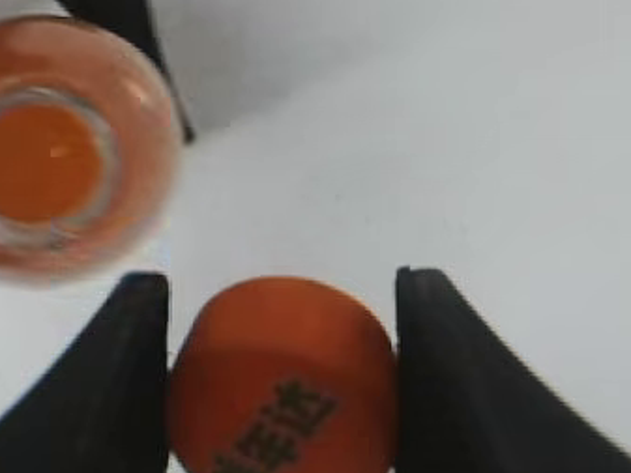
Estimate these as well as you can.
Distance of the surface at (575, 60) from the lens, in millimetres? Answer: The depth is 427 millimetres.
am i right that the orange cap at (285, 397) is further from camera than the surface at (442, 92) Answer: No
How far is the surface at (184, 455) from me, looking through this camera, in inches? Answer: I'd estimate 4.4 inches.
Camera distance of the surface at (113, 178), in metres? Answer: 0.161 metres from the camera.
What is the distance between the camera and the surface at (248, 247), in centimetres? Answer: The surface at (248, 247) sits about 39.4 centimetres away.
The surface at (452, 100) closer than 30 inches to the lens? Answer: Yes
